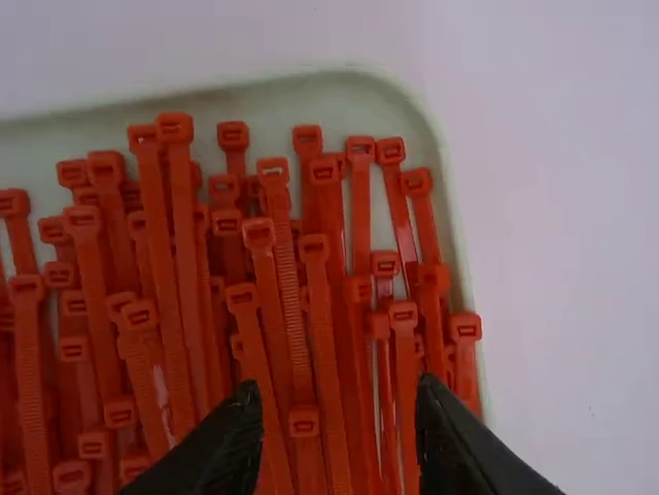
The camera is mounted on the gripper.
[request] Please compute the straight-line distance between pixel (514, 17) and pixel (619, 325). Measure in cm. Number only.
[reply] 12
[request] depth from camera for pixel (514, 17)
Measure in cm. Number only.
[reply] 14
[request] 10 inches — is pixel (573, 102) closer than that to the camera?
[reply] yes
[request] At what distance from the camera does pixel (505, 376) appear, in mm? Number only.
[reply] 142
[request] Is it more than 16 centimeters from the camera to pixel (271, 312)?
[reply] no
